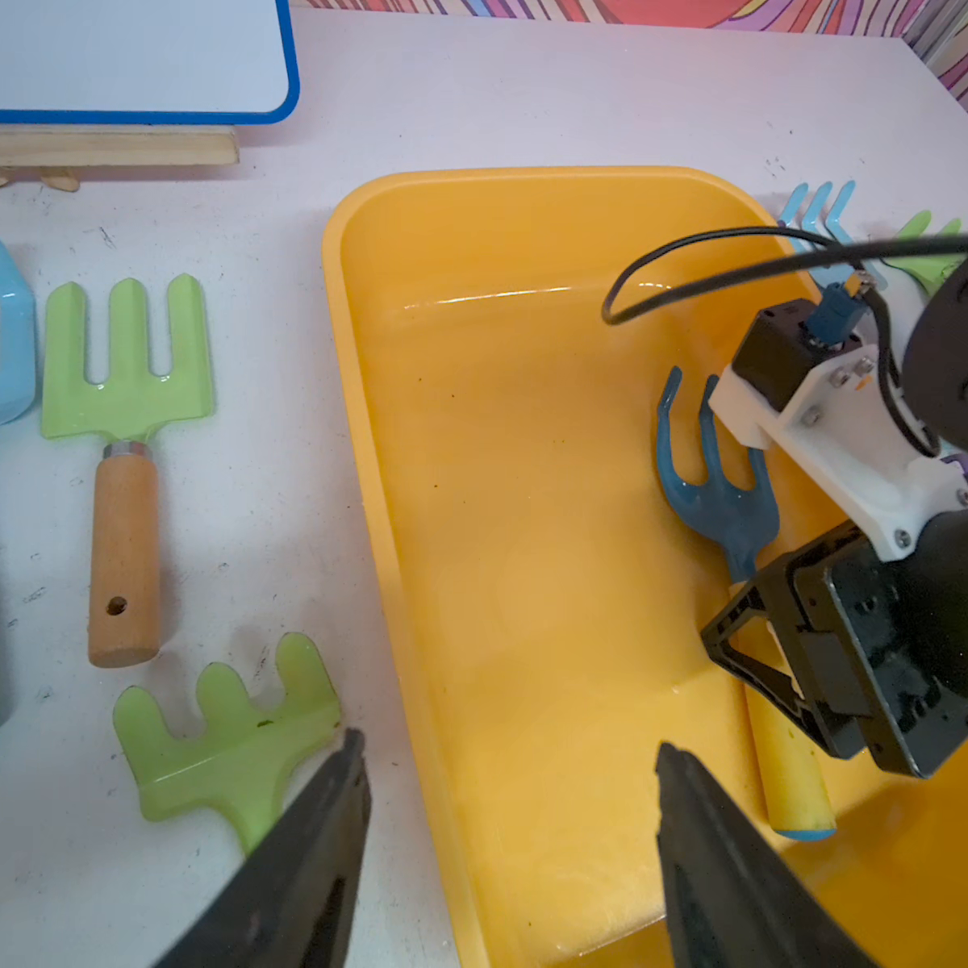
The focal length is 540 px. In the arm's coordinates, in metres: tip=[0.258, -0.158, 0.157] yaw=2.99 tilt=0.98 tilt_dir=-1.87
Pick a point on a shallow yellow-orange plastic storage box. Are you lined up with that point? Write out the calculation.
Shallow yellow-orange plastic storage box: pixel (550, 586)
Where the gripper would land if lowered vertically: (450, 783)
Offset right in the picture ≈ 0.052 m
Offset up in the picture ≈ 0.079 m
Picture right, in the arm's axes = (cos(yaw), sin(yaw)) = (cos(2.99), sin(2.99)) = (-0.989, 0.151)
Picture up, in the arm's axes = (-sin(yaw), cos(yaw)) = (-0.151, -0.989)
Move = offset right × picture right + offset up × picture up = 0.052 × (-0.989, 0.151) + 0.079 × (-0.151, -0.989) = (-0.063, -0.070) m
New position = tip + move = (0.258, -0.158) + (-0.063, -0.070) = (0.195, -0.228) m
Distance to move = √((-0.063)² + (-0.070)²) = 0.094 m
Lined up (within 0.02 m)? 0.094 ≥ 0.02, so no
